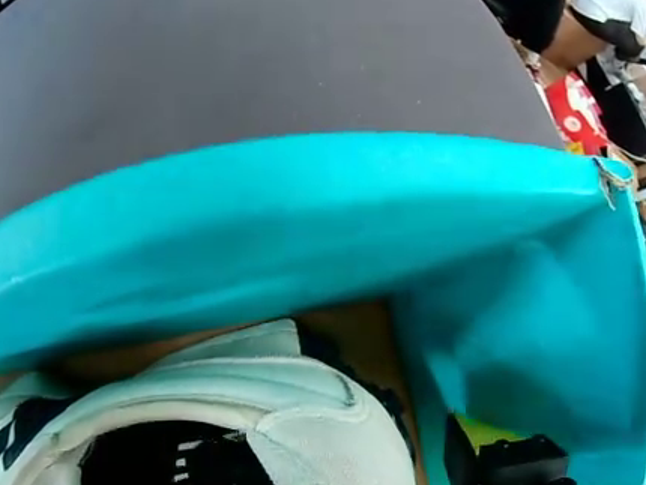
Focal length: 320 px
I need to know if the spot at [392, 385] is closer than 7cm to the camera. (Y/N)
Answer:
N
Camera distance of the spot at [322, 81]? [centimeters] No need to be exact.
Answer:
20cm
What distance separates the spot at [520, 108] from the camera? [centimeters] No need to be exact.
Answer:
24cm
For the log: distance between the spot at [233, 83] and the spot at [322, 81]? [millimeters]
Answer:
60mm
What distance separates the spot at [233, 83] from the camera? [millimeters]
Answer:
192mm
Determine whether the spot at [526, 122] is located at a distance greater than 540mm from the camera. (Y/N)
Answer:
N
